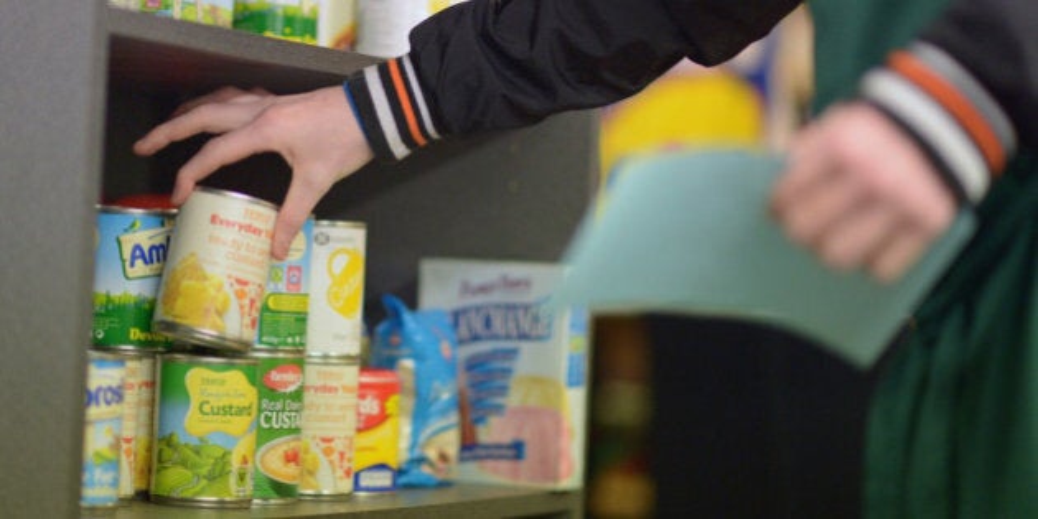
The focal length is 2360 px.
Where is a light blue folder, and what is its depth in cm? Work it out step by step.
Pixel: (732, 256)
Opposite edges: (584, 223), (920, 299)
Span in the image = √((920 - 584)² + (299 - 223)²) = 344 px
True span ≈ 24.0 cm
Depth = focal length × true span / span in the image = 2360 × 24.0 / 344 = 164.7 cm
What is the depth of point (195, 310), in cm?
231.4
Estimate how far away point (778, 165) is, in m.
1.632
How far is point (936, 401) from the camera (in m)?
1.865
